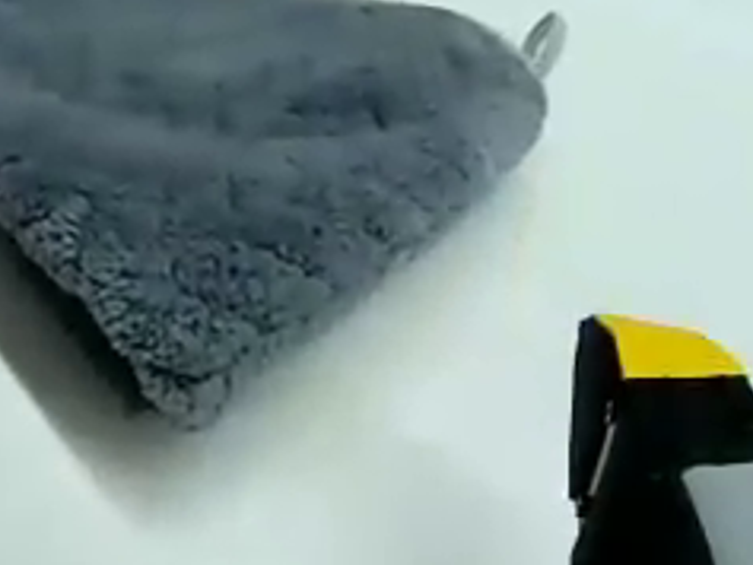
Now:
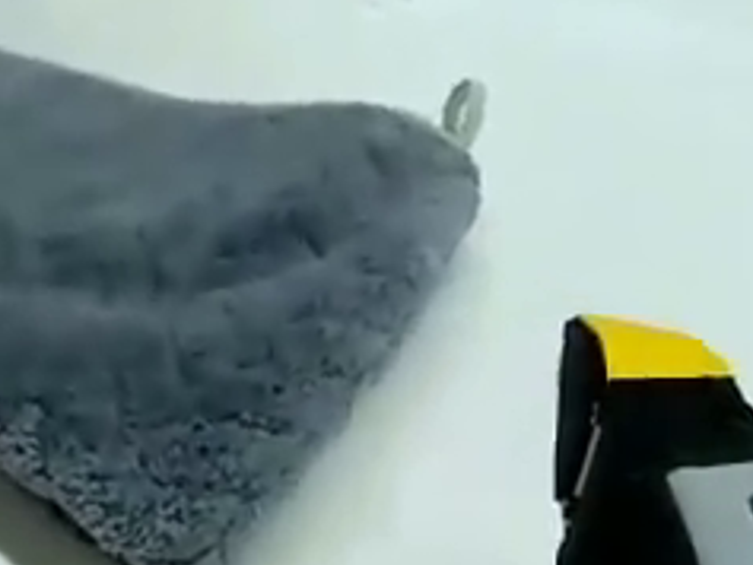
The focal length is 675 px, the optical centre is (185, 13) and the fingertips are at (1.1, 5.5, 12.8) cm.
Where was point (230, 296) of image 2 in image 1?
[290, 147]
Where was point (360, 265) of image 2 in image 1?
[419, 144]
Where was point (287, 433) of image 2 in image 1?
[318, 278]
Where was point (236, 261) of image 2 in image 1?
[303, 119]
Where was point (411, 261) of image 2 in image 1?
[467, 156]
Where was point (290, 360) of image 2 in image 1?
[336, 206]
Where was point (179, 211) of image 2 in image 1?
[257, 69]
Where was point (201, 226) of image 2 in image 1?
[275, 85]
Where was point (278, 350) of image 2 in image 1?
[326, 192]
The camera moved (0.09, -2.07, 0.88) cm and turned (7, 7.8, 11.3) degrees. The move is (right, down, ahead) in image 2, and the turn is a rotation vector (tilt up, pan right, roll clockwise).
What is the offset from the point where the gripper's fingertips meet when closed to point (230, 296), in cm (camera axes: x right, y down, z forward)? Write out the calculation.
In image 1: (290, 147)
Lens distortion: too large to triangulate
Depth ≈ 16.0 cm
Right of the camera ≈ 1.1 cm
Down from the camera ≈ 7.2 cm
Offset = (right, down, depth) - fingertips = (1.1, 7.2, 16.0) - (1.1, 5.5, 12.8) = (0.0, 1.7, 3.2) cm
Between the fingers? no
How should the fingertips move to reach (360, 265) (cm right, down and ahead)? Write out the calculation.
In image 1: (419, 144)
Lens distortion: too large to triangulate
Depth ≈ 16.4 cm
Right of the camera ≈ 4.6 cm
Down from the camera ≈ 6.6 cm
Offset = (right, down, depth) - fingertips = (4.6, 6.6, 16.4) - (1.1, 5.5, 12.8) = (3.5, 1.1, 3.6) cm
Between the fingers? no
